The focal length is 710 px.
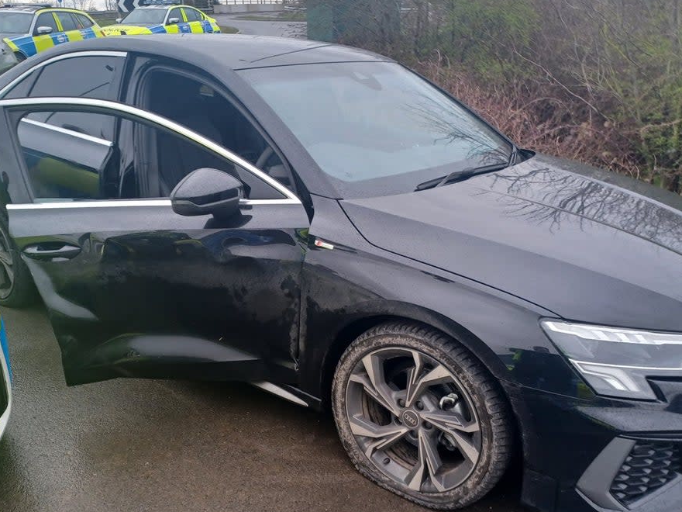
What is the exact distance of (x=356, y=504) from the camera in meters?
2.62

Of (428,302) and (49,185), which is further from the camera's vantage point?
(49,185)

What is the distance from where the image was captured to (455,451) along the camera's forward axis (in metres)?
2.62

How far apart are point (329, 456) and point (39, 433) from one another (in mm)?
1286

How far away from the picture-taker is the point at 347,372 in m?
2.63

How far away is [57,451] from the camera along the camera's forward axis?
2941 millimetres

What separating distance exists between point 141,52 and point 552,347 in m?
2.15

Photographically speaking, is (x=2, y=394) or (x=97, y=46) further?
(x=97, y=46)

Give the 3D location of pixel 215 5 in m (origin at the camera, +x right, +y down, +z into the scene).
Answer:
(-10.04, -20.00, 57.33)

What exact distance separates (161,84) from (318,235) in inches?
41.0

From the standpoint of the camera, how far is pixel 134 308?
294 centimetres

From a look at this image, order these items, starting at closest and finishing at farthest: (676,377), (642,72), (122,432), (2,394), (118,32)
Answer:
(676,377) < (2,394) < (122,432) < (642,72) < (118,32)

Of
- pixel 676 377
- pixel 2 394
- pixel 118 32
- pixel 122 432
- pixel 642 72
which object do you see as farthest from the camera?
pixel 118 32

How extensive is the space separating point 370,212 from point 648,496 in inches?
50.7

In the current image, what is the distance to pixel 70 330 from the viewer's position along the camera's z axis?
9.93ft

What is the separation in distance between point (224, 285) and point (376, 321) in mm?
627

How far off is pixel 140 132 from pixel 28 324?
1.81 metres

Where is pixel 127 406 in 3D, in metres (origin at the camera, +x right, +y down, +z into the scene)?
(-1.00, 0.70, 3.29)

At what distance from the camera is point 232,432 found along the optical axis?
3071mm

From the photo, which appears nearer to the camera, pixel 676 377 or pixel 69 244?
pixel 676 377

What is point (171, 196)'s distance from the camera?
2682 mm

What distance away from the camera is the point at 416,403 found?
2548 millimetres

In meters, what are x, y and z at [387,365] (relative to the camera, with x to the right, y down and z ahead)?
(0.17, 0.40, 2.63)
